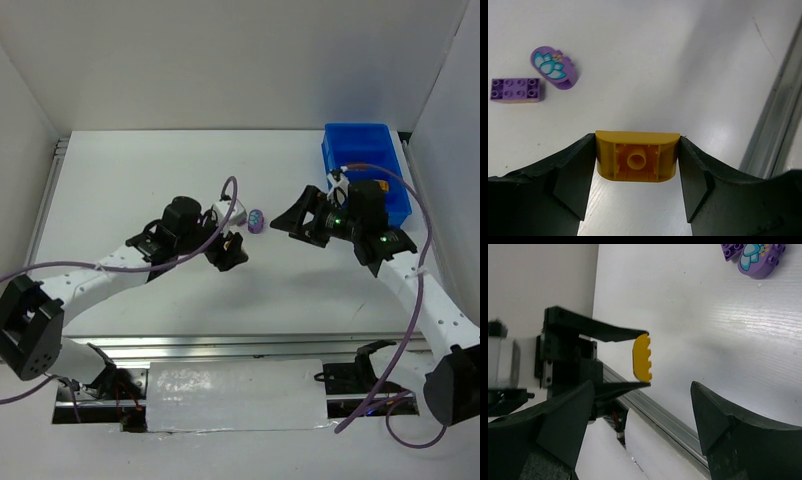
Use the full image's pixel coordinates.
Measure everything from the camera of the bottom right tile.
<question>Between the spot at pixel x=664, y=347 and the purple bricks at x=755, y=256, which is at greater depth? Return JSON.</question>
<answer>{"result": "spot at pixel x=664, y=347"}</answer>
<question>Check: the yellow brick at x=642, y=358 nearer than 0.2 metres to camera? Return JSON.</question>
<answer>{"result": false}</answer>
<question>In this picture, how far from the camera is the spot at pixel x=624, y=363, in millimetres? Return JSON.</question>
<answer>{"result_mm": 584}</answer>
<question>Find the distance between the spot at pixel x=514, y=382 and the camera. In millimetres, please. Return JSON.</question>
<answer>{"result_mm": 186}</answer>
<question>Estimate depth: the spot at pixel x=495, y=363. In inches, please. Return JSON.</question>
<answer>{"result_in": 6.5}</answer>
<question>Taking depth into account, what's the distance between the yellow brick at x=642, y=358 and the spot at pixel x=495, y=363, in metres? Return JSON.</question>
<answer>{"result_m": 0.151}</answer>
